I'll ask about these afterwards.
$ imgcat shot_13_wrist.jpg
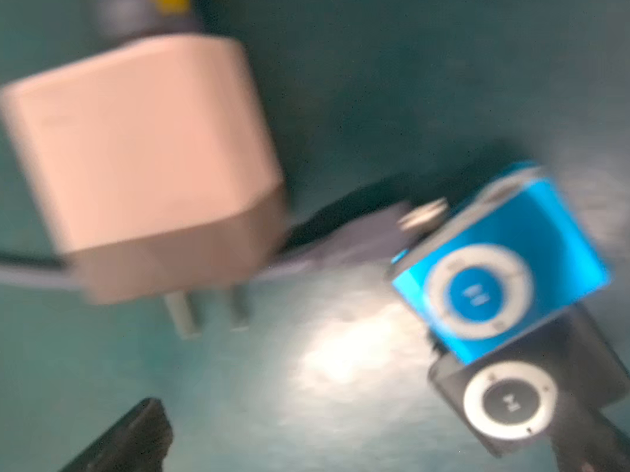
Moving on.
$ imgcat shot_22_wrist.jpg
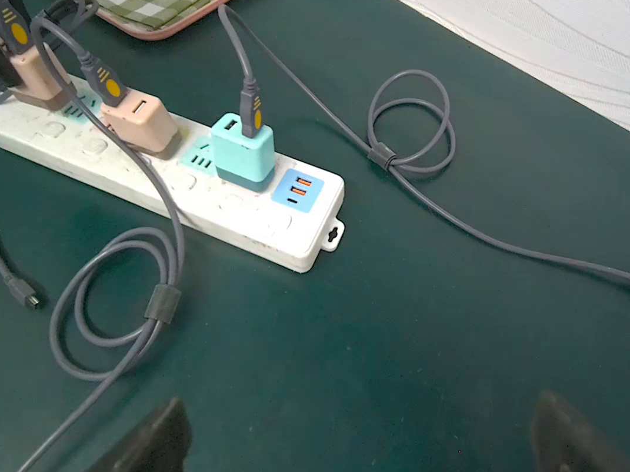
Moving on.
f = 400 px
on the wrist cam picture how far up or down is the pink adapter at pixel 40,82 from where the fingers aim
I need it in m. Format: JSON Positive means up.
{"up_m": 0.026}
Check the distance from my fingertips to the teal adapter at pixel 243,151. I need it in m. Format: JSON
{"answer_m": 0.232}
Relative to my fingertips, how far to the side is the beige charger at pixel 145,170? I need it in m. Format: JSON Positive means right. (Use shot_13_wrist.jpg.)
{"right_m": -0.042}
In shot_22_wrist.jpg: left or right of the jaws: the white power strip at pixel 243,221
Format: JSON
{"answer": "left"}
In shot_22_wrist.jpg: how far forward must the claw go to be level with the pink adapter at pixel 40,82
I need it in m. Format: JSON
{"answer_m": 0.244}
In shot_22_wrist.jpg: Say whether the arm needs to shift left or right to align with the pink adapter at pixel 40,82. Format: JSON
{"answer": "left"}
